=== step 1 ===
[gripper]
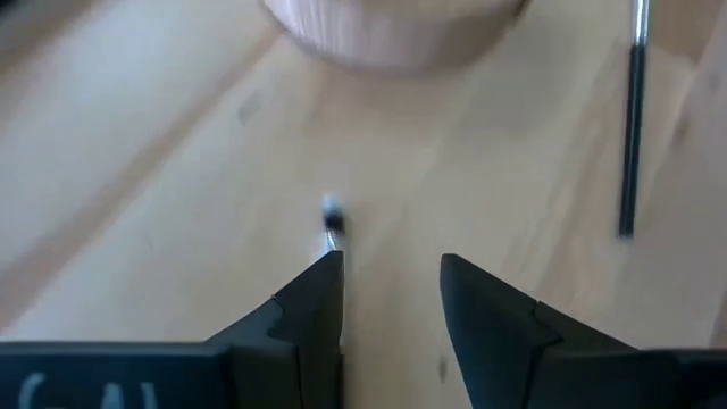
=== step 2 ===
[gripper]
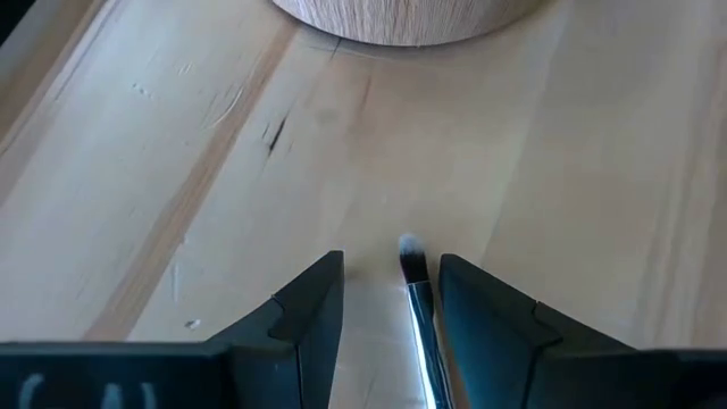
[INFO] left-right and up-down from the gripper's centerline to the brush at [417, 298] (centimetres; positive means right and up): [+0.5, -0.7]
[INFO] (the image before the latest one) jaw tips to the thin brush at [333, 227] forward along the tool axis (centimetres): 4.0
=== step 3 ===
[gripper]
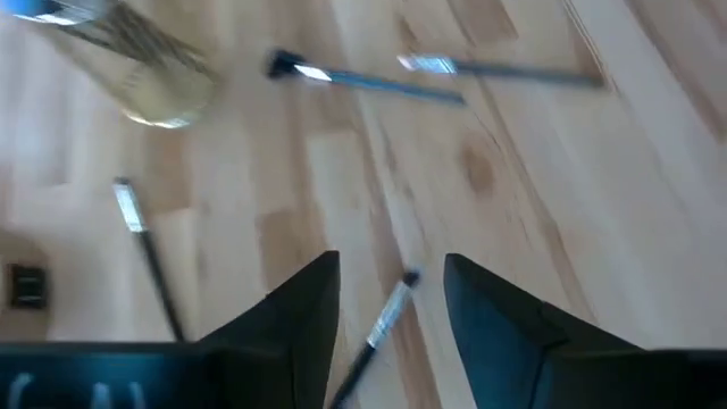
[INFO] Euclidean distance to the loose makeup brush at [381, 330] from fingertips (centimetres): 12.0
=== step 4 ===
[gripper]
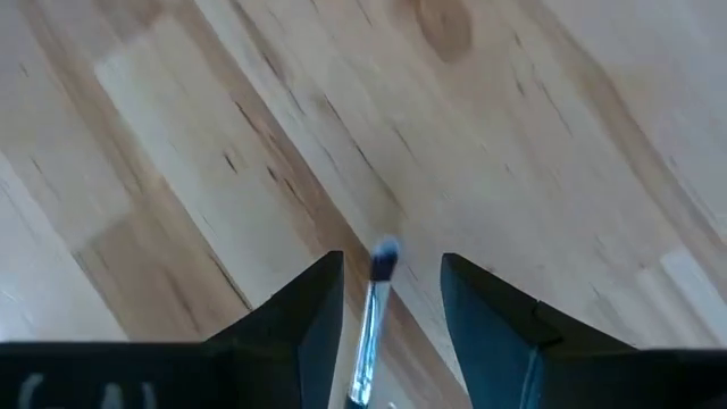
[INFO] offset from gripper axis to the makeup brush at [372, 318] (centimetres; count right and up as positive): [-0.8, -2.3]
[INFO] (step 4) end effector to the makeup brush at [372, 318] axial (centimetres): 0.8
